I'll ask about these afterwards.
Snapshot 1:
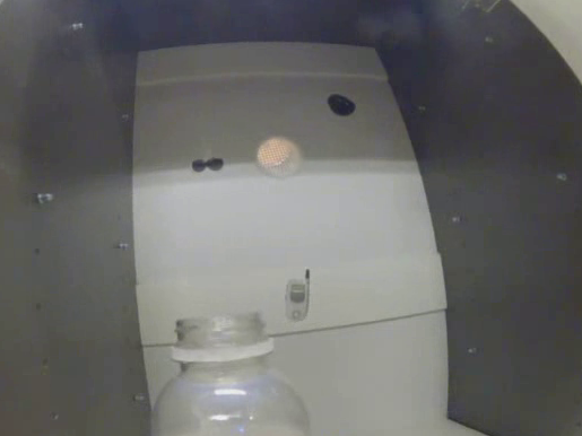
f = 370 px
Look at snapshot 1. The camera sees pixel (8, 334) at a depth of 10.9 centimeters.
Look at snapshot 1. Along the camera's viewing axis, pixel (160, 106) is 43.2 centimeters out.
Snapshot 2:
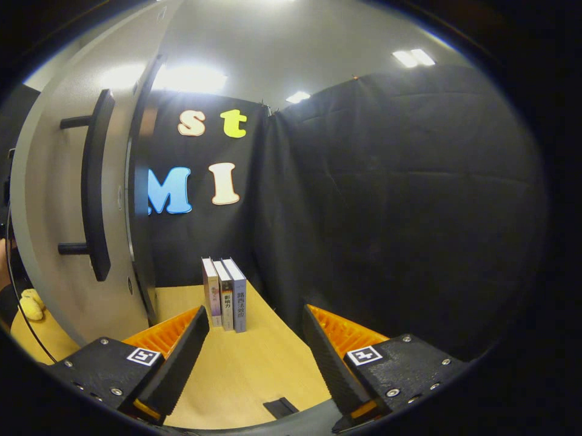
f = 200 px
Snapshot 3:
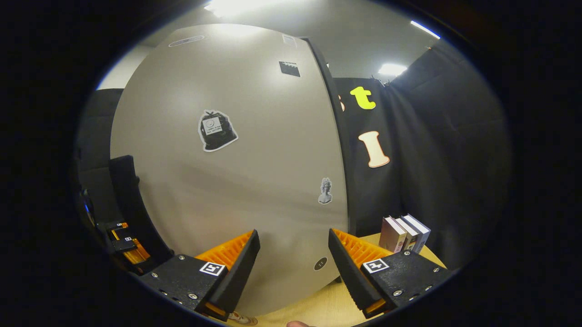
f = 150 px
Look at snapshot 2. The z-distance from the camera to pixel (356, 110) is 75.9 centimeters.
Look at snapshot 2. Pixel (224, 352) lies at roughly 37.1 centimeters from the camera.
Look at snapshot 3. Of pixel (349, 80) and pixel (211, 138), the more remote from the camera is pixel (349, 80).
